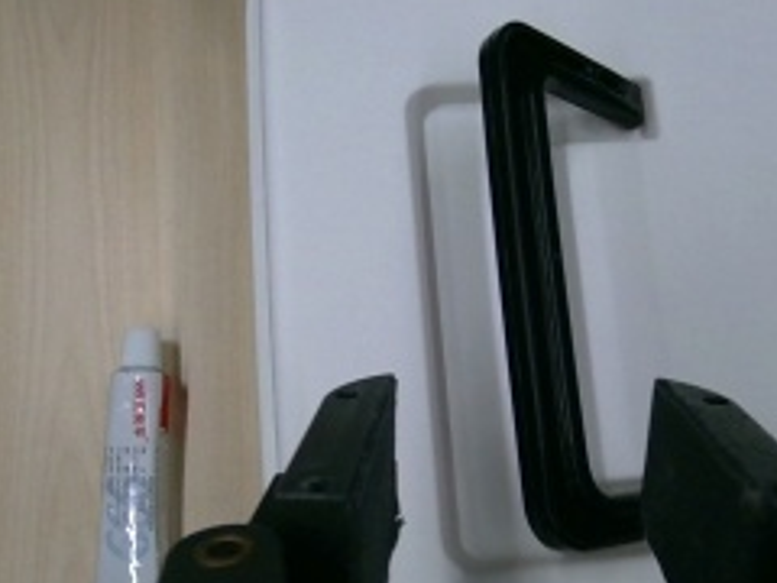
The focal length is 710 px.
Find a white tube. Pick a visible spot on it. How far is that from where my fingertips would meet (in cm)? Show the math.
Where the fingertips would meet: pixel (507, 432), depth ≈ 11.2 cm
White tube: pixel (137, 484), depth ≈ 26.2 cm
Ahead = object depth - fingertip depth = 26.2 - 11.2 = 15.0 cm
Right of the fingertips ≈ -12.6 cm
Down from the fingertips ≈ 3.0 cm
Distance = √(ahead² + right² + down²) = √(15.0² + (-12.6)² + 3.0²) = 19.8 cm
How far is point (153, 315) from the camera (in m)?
0.29
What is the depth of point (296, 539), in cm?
7.3
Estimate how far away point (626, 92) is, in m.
0.16
